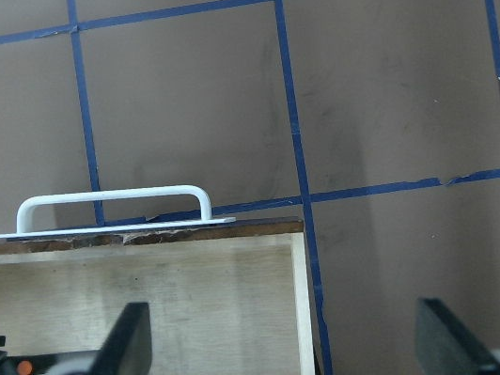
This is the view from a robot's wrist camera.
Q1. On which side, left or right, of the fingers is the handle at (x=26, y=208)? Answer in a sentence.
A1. To bring the tool in line with the handle at (x=26, y=208), nudge it left.

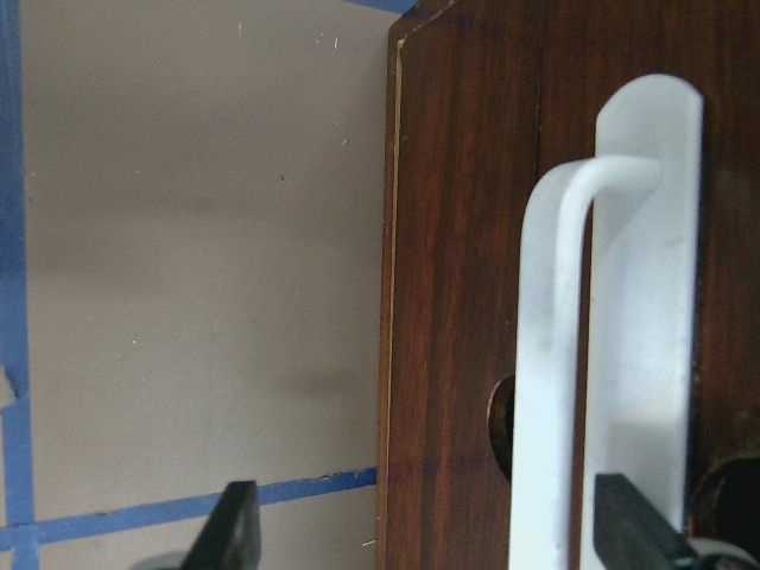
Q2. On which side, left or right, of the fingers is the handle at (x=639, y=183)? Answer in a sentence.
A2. To bring the tool in line with the handle at (x=639, y=183), nudge it right.

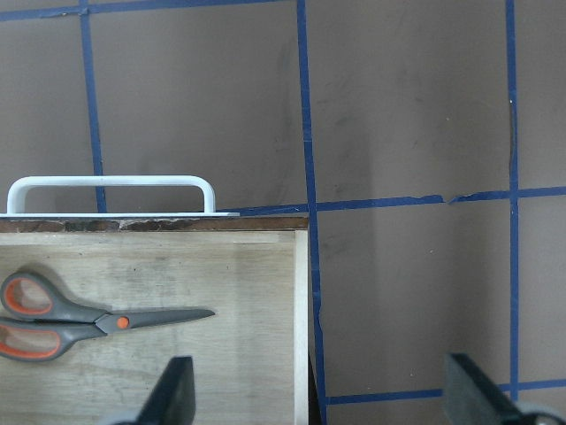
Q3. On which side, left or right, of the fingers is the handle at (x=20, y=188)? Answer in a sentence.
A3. To bring the tool in line with the handle at (x=20, y=188), nudge it left.

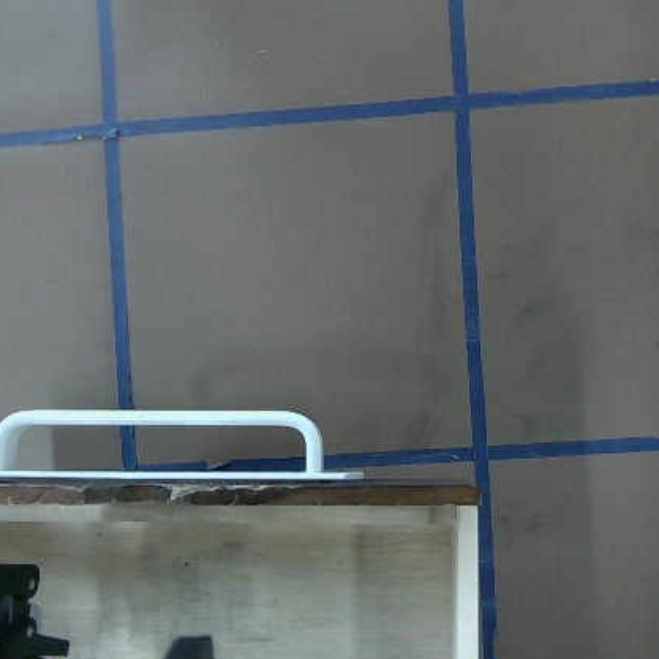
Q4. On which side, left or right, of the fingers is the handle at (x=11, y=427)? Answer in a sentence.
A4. To bring the tool in line with the handle at (x=11, y=427), nudge it left.

